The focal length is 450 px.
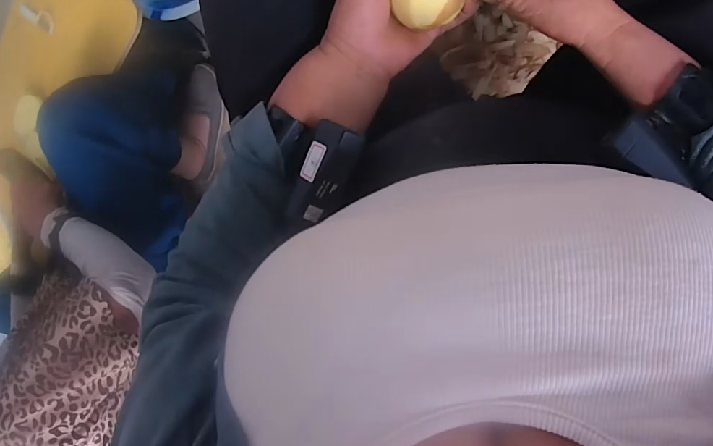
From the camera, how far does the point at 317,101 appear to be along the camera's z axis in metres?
0.299

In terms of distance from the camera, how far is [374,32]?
293 mm

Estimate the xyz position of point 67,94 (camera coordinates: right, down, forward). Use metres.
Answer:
(-0.460, -0.197, 0.563)

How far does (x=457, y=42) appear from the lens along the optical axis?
615 millimetres

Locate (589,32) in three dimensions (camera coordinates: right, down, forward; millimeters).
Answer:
(137, -119, 226)

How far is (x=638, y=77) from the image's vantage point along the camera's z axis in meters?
0.217

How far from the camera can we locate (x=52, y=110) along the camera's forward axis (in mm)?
558

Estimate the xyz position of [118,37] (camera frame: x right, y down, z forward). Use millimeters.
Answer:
(-359, -266, 541)

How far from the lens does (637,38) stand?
0.698 feet

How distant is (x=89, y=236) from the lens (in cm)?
50.3

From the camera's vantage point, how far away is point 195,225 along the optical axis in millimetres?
310

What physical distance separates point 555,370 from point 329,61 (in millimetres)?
251

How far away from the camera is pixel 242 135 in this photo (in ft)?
0.975
